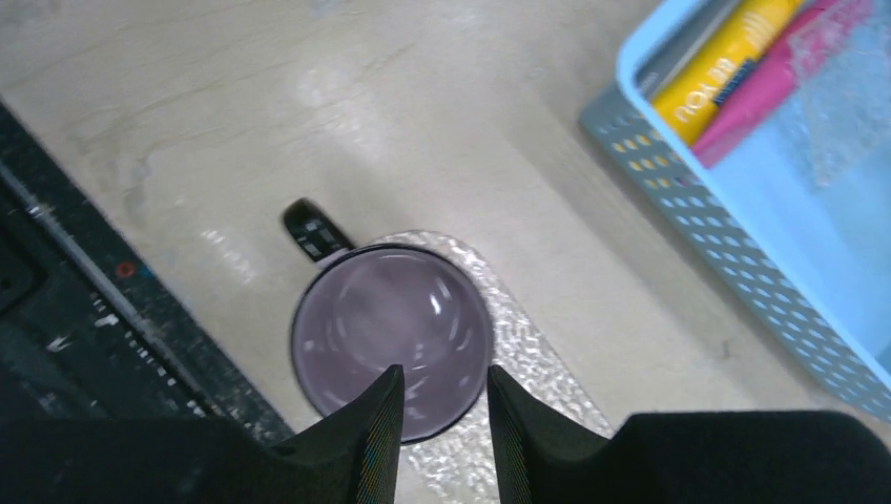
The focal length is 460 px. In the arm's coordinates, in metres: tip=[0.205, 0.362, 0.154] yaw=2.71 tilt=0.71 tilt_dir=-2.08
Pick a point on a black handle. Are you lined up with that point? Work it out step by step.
Black handle: pixel (323, 242)
Spot straight below the gripper: (431, 308)
Gap right in the picture ≈ -0.050 m
Gap up in the picture ≈ 0.042 m
Picture right, in the arm's axes = (cos(yaw), sin(yaw)) = (cos(2.71), sin(2.71)) = (-0.908, 0.418)
Picture up, in the arm's axes = (-sin(yaw), cos(yaw)) = (-0.418, -0.908)
Move = gap right * picture right + gap up * picture up = -0.050 * (-0.908, 0.418) + 0.042 * (-0.418, -0.908) = (0.028, -0.059) m
Target = tip + move = (0.205, 0.362) + (0.028, -0.059) = (0.233, 0.303) m
Length of the move = sqrt(0.028^2 + (-0.059)^2) = 0.065 m
Lined up (within 0.02 m)? 0.065 >= 0.02, so no
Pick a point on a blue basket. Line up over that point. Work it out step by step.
Blue basket: pixel (790, 235)
Spot straight below the gripper: (431, 308)
Gap right in the picture ≈ 0.240 m
Gap up in the picture ≈ 0.047 m
Picture right, in the arm's axes = (cos(yaw), sin(yaw)) = (cos(2.71), sin(2.71)) = (-0.908, 0.418)
Picture up, in the arm's axes = (-sin(yaw), cos(yaw)) = (-0.418, -0.908)
Move = gap right * picture right + gap up * picture up = 0.240 * (-0.908, 0.418) + 0.047 * (-0.418, -0.908) = (-0.238, 0.058) m
Target = tip + move = (0.205, 0.362) + (-0.238, 0.058) = (-0.033, 0.420) m
Length of the move = sqrt((-0.238)^2 + 0.058^2) = 0.245 m
Lined up before the move (within 0.02 m)? 0.245 >= 0.02, so no
